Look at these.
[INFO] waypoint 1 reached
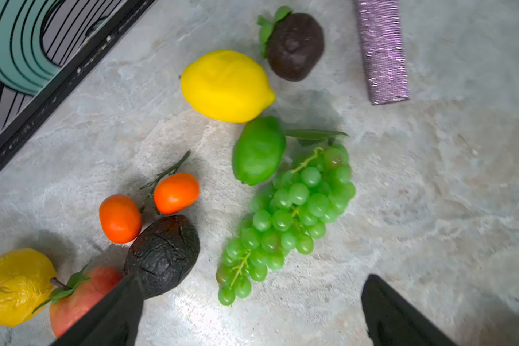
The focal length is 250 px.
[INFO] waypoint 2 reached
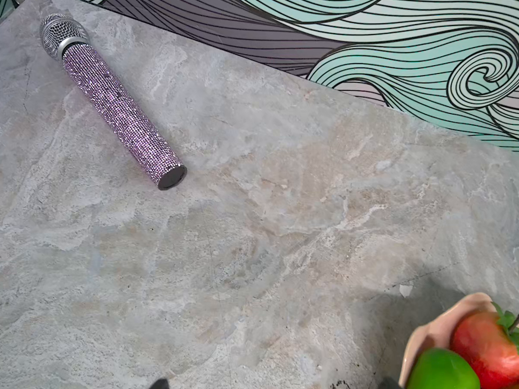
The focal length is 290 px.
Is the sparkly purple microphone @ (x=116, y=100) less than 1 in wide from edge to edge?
no
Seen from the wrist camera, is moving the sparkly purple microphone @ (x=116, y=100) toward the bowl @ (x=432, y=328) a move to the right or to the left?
right
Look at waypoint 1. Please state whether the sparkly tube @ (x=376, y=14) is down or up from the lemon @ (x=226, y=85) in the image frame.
up
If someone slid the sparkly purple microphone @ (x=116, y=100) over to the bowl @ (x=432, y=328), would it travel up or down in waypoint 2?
down
